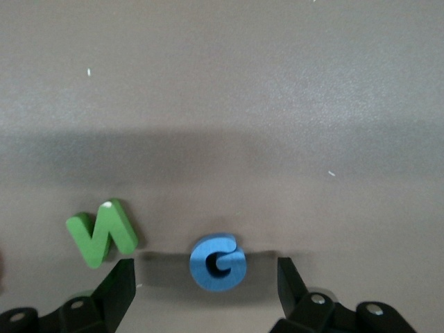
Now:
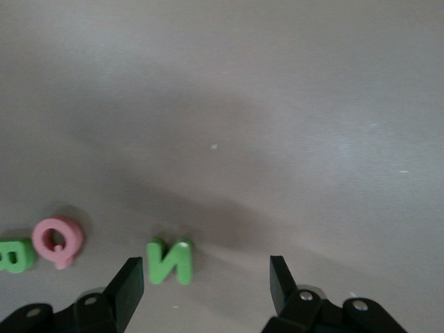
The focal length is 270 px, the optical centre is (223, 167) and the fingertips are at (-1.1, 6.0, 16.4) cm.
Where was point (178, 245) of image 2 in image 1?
[101, 207]
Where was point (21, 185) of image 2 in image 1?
out of view
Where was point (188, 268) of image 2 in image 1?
[125, 230]
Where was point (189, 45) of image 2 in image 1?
out of view
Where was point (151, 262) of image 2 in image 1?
[79, 242]
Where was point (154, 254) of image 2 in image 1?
[79, 232]
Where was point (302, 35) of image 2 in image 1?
out of view
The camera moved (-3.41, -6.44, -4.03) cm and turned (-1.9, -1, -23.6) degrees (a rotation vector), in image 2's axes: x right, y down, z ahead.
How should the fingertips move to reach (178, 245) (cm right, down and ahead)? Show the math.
Match in image 1: (101, 207)
Lens distortion: small
Corrected for the turn = (101, 207) rotated by (1.9, 1, 23.6) degrees = (103, 147)
Disparity in y = 147 - 245 = -98 px
Pixels from centre = 147 - 167 = -20 px
Depth = (focal length · move down - pixels from centre · move ahead) / disparity = (270 · (-6.44) - (-20) · (-4.03)) / (-98) = (-1738.8 - 80.6) / (-98) = -1819.4 / (-98) = 18.6 cm
Right of the camera = (x - centre x) · depth / focal length = (178 - 223) · 18.6 / 270 = -3.1 cm
Down from the camera = (y - centre y) · depth / focal length = (245 - 167) · 18.6 / 270 = 5.4 cm
From the fingertips = (right, down, depth) - fingertips = (-3.1, 5.4, 18.6) - (-1.1, 6.0, 16.4) = (-2.0, -0.6, 2.2) cm
Between the fingers? no
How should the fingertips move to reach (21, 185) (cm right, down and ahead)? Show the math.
Match in image 1: out of view, so can't triangulate
Estimated depth ≈ 19.5 cm
Right of the camera ≈ -14.9 cm
Down from the camera ≈ 1.3 cm
From the fingertips = (right, down, depth) - fingertips = (-14.9, 1.3, 19.5) - (-1.1, 6.0, 16.4) = (-13.8, -4.7, 3.1) cm
Between the fingers? no
